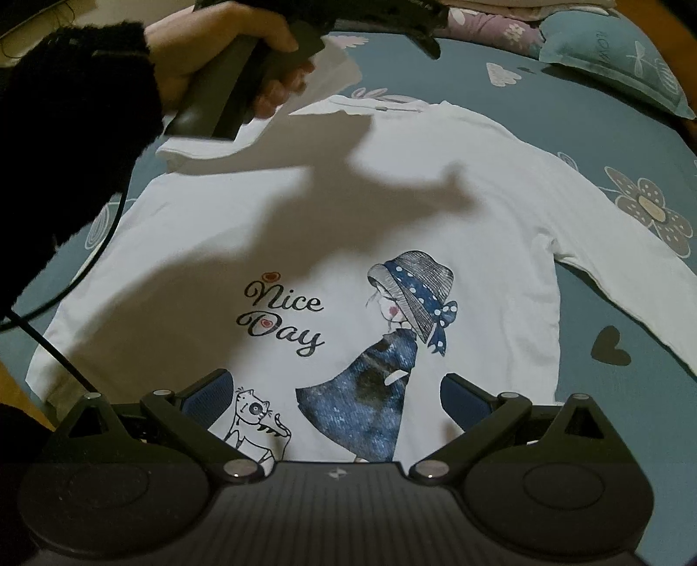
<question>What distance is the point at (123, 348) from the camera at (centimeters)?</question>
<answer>23.2</answer>
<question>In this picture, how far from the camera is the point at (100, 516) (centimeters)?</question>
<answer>3.4</answer>
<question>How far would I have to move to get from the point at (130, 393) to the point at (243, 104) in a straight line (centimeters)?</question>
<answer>22.3</answer>
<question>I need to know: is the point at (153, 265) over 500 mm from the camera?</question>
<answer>no</answer>
